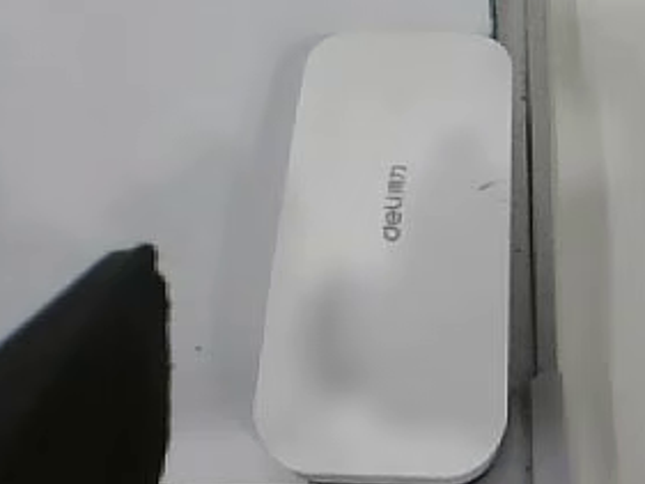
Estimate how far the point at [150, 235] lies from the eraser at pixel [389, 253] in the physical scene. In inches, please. I get 3.2in.
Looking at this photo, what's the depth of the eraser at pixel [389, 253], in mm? Depth: 296mm.
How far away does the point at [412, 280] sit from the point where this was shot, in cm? It's 29.2cm away.
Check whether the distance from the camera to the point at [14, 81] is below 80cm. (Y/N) Y
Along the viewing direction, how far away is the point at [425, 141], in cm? The camera is 31.0cm from the point at [425, 141].
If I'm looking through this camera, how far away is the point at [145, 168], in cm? Roughly 35.3cm from the viewpoint.
